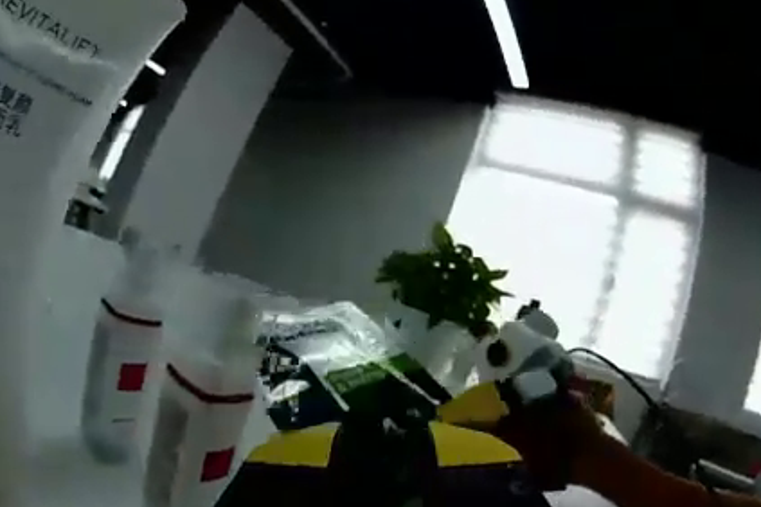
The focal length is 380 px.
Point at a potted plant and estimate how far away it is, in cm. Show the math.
Location: (447, 292)
Endpoints: (400, 330), (478, 258)
Apparent size = √((478 - 400)² + (330 - 258)²) = 106 px
Actual size ≈ 29.2 cm
Depth = focal length × actual size / apparent size = 380 × 29.2 / 106 = 104.7 cm
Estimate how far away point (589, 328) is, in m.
2.031
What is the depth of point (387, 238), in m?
2.769
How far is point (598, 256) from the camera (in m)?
2.116
